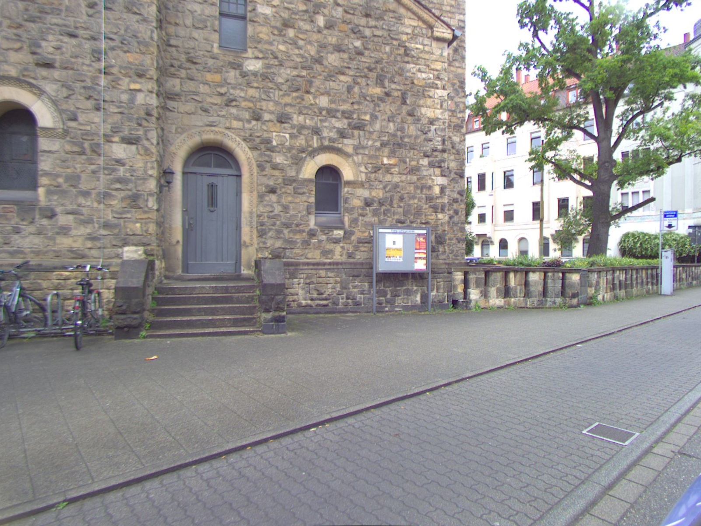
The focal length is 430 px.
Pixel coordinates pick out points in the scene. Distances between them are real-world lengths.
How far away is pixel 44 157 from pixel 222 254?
3583 millimetres

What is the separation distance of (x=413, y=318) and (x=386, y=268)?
4.53ft

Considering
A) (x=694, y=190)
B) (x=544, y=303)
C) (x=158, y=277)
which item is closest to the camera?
(x=158, y=277)

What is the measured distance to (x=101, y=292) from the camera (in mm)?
7859

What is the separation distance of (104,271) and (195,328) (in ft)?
5.82

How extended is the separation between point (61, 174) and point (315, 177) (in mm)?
5781

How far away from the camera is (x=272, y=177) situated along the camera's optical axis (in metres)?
9.77

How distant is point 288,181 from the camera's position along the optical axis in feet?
32.3

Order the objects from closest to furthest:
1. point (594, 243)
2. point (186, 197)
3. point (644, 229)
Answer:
point (186, 197)
point (594, 243)
point (644, 229)

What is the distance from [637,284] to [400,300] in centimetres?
1020

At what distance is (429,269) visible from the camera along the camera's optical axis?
1038cm

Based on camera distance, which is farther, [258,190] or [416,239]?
[416,239]

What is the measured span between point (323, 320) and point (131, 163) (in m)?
4.56

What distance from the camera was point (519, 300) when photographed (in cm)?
1137

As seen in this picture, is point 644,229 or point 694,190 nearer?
point 694,190

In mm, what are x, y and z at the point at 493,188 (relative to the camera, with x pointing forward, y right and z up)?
(48215, 16052, 8016)

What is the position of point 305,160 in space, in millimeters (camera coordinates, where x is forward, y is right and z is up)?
(9887, -1024, 2232)

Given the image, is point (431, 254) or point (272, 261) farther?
point (431, 254)

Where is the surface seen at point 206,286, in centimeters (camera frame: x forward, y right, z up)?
(831, -272, -43)

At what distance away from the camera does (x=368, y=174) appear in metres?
10.3

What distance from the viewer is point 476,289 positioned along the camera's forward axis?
36.2ft

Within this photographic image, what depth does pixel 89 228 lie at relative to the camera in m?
7.90

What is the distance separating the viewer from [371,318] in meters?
9.19
